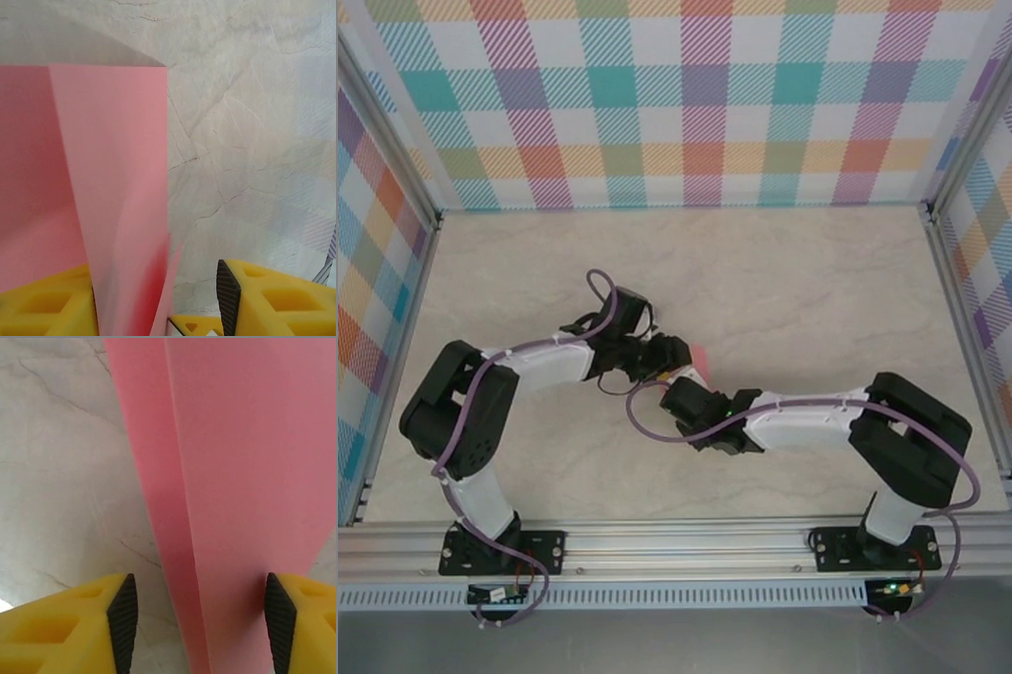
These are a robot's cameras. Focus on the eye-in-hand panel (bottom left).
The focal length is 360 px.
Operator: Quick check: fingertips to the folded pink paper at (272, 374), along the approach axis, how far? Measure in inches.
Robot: ~1.7 in
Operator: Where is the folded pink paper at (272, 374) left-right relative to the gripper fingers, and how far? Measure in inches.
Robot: right: 0.9 in
